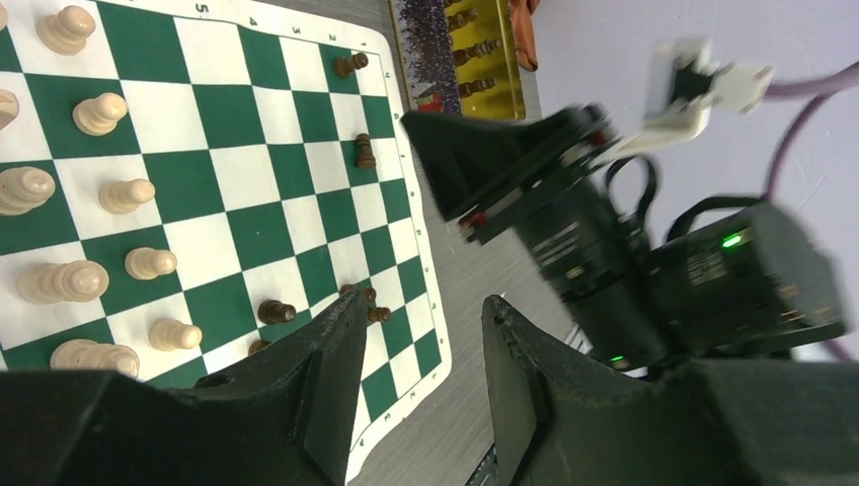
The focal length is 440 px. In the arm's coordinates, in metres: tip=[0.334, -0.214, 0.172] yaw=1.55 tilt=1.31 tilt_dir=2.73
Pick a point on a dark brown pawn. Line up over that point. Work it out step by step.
Dark brown pawn: at (347, 65)
Where the gripper would land: (186, 314)
Gap right in the picture ≈ 0.090 m
Gap up in the picture ≈ 0.198 m
Picture right, in the arm's axes = (cos(yaw), sin(yaw)) = (cos(1.55), sin(1.55)) = (0.021, 1.000)
Picture up, in the arm's axes = (-sin(yaw), cos(yaw)) = (-1.000, 0.021)
Move = gap right × picture right + gap up × picture up = 0.090 × (0.021, 1.000) + 0.198 × (-1.000, 0.021) = (-0.196, 0.094) m
Target = tip + move = (0.334, -0.214) + (-0.196, 0.094) = (0.138, -0.120) m
Distance to move = √((-0.196)² + 0.094²) = 0.217 m
Lined up to begin with (within 0.02 m)? 0.217 ≥ 0.02, so no
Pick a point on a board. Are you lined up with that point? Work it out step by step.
Board: at (285, 223)
Where the gripper would land: (186, 314)
Gap right in the picture ≈ 0.057 m
Gap up in the picture ≈ 0.064 m
Picture right, in the arm's axes = (cos(yaw), sin(yaw)) = (cos(1.55), sin(1.55)) = (0.021, 1.000)
Picture up, in the arm's axes = (-sin(yaw), cos(yaw)) = (-1.000, 0.021)
Move = gap right × picture right + gap up × picture up = 0.057 × (0.021, 1.000) + 0.064 × (-1.000, 0.021) = (-0.063, 0.058) m
Target = tip + move = (0.334, -0.214) + (-0.063, 0.058) = (0.271, -0.156) m
Distance to move = √((-0.063)² + 0.058²) = 0.086 m
Lined up (within 0.02 m)? 0.086 ≥ 0.02, so no
